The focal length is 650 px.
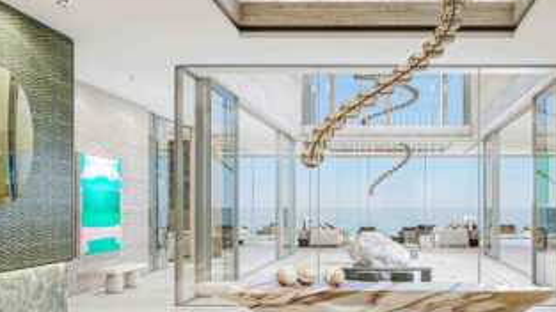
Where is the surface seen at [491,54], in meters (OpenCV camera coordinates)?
(2.38, -1.15, 7.05)

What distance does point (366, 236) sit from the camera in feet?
25.2

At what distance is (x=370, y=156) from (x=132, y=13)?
10432 millimetres

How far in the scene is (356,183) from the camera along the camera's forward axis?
14.3 meters

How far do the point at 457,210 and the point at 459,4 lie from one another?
1365cm

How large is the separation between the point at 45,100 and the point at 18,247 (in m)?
1.44

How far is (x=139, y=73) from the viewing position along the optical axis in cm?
901

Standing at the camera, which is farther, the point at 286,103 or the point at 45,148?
the point at 286,103

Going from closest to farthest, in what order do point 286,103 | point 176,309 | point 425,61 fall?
point 425,61, point 176,309, point 286,103

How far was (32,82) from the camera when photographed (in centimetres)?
651

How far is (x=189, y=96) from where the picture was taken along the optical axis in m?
8.86

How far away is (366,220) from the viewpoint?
49.2ft

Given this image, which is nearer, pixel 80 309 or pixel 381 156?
pixel 80 309

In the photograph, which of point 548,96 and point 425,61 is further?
point 548,96

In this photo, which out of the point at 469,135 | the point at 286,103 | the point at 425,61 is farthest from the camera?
the point at 469,135

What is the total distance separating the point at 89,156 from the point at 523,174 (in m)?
6.41

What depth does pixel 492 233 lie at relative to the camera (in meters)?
14.0

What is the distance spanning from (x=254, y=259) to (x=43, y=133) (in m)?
7.43

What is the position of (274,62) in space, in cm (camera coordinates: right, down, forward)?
(-1, -110, 793)

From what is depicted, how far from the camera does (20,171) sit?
612 centimetres

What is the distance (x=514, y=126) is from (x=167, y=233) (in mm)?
7098

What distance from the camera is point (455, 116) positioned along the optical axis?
587 inches

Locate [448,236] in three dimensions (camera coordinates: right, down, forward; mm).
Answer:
(4761, 2251, 17501)
